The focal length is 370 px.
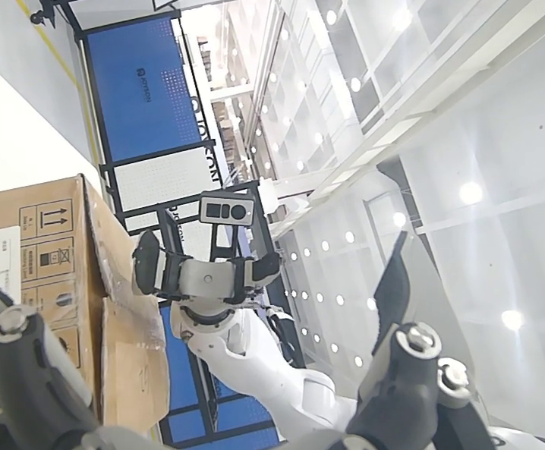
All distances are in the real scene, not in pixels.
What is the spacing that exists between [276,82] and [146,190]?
129.80 inches

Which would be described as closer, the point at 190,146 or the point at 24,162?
the point at 24,162

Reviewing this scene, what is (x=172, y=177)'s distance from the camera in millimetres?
3421

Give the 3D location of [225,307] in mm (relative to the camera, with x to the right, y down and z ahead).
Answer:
(-50, 89, 391)

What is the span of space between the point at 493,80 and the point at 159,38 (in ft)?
13.175

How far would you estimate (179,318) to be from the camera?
454 millimetres

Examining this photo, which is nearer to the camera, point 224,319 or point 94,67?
point 224,319

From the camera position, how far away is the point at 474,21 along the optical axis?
4.336 m

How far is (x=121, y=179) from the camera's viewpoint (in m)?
3.334

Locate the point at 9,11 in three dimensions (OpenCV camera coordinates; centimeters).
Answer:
(-158.8, -131.0, 194.1)

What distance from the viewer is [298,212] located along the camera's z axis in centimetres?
627.6

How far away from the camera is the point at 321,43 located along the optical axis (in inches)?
202.91

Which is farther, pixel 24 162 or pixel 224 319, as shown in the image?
pixel 24 162

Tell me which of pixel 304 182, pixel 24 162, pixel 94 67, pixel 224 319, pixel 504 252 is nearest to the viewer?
pixel 224 319

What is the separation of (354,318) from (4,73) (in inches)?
231.03

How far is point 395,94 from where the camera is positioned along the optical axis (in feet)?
16.502

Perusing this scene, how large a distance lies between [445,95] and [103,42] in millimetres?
4161

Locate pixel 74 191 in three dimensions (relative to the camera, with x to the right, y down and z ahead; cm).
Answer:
(-18.2, -3.1, 31.4)

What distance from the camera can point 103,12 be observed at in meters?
3.273

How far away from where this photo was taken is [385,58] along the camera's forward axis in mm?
5022

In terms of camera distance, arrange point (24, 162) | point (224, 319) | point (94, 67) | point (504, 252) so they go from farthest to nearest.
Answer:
point (504, 252)
point (94, 67)
point (24, 162)
point (224, 319)

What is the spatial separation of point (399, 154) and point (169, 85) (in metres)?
3.448

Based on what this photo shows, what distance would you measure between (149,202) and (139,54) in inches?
60.63
